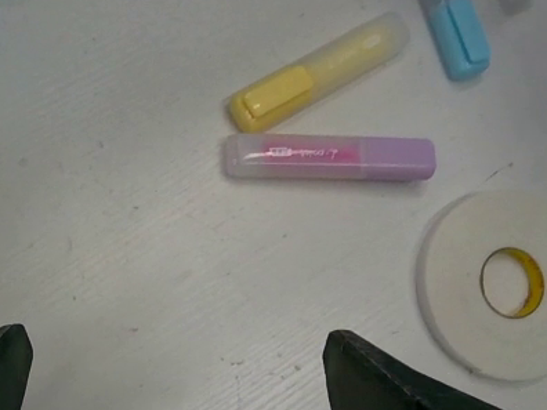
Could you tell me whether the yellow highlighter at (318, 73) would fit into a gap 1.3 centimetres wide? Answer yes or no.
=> no
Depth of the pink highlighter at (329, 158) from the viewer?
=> 29.1 centimetres
